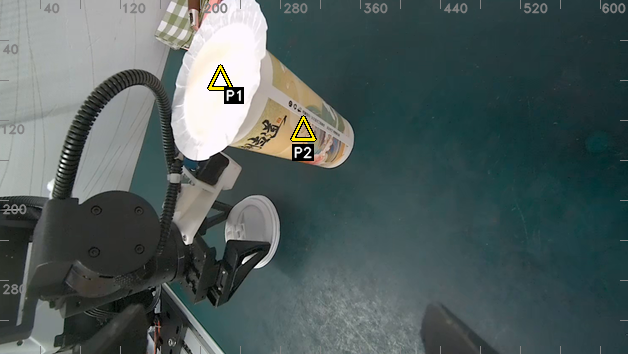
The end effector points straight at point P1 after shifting 4.4 centimeters to the left and 4.6 centimeters up.
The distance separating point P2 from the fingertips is 17.1 centimeters.
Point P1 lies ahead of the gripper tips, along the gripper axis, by 16.0 centimeters.
